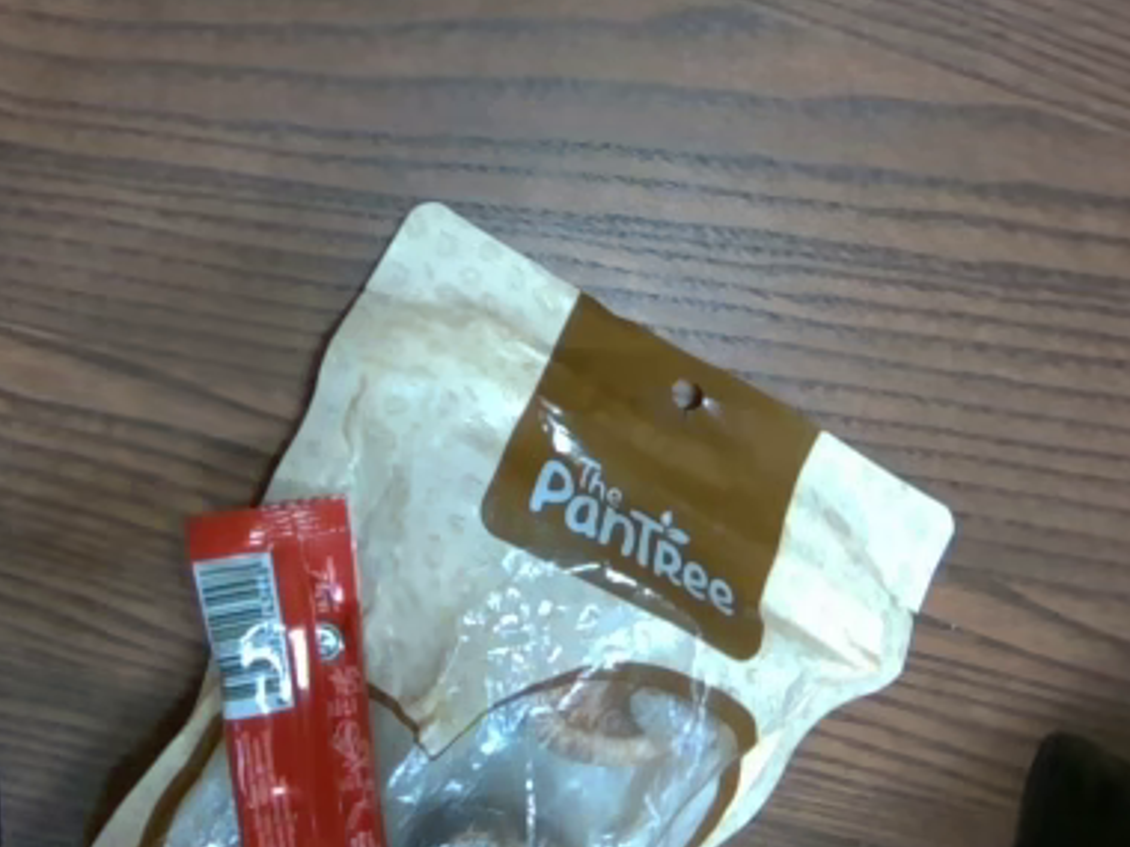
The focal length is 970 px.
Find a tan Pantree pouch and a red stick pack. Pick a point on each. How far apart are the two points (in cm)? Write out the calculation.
Tan Pantree pouch: pixel (649, 560), depth ≈ 20.7 cm
Red stick pack: pixel (272, 554), depth ≈ 19.9 cm
Difference across the image ≈ 7.9 cm
Depth difference = 20.7 - 19.9 = 0.8 cm
Total distance = √(difference across the image² + depth difference²) = √(7.9² + 0.8²) = 7.9 cm
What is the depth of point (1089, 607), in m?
0.251
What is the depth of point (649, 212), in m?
0.231
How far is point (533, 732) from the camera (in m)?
0.208
